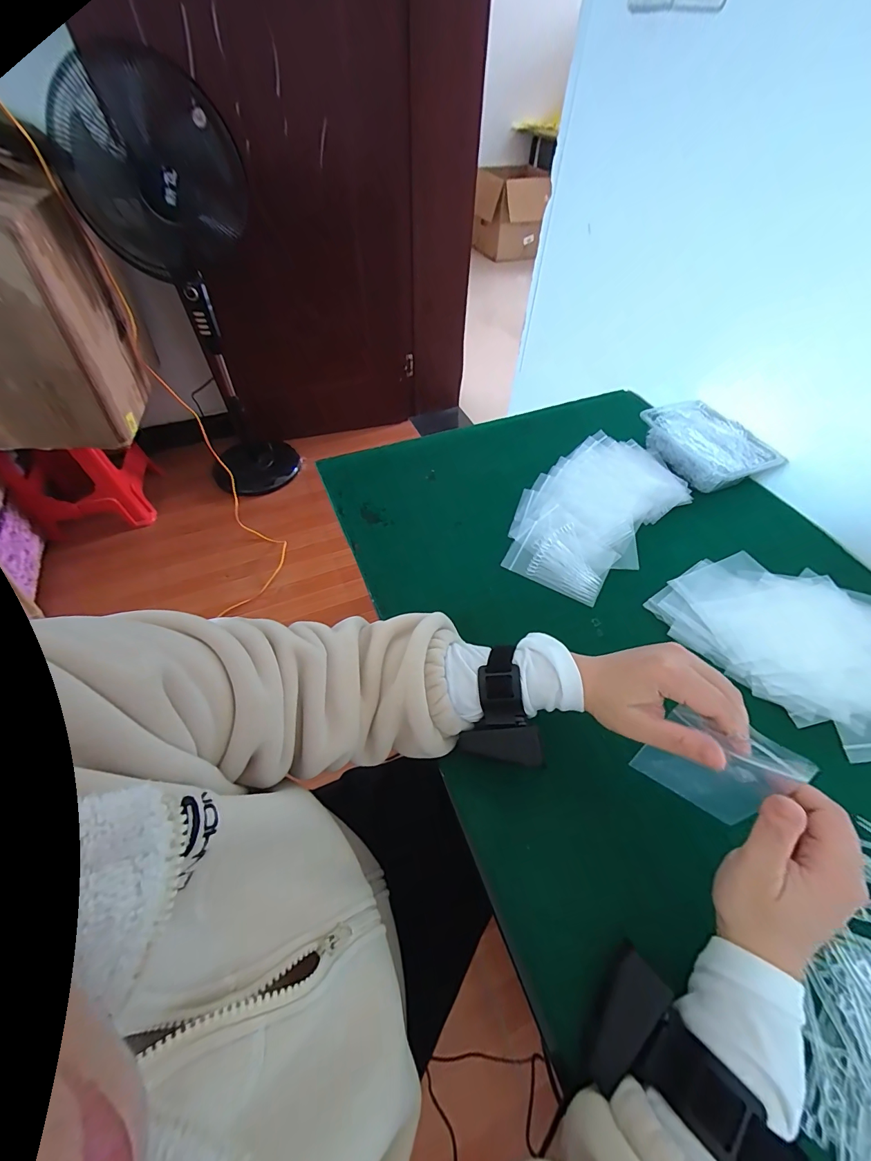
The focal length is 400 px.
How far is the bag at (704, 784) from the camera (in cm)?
30.5
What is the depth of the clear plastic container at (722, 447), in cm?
61.7
